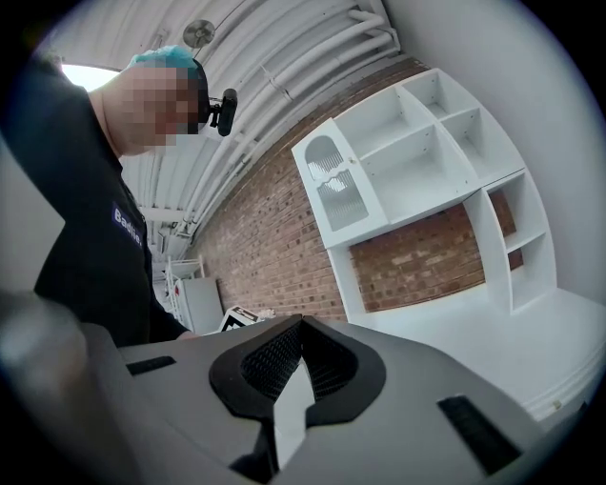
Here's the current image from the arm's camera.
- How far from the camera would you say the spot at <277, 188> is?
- 134.3 cm
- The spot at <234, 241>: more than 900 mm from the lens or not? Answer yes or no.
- Yes
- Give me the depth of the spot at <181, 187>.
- 184.0 cm
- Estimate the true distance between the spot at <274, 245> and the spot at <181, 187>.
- 198.3 cm
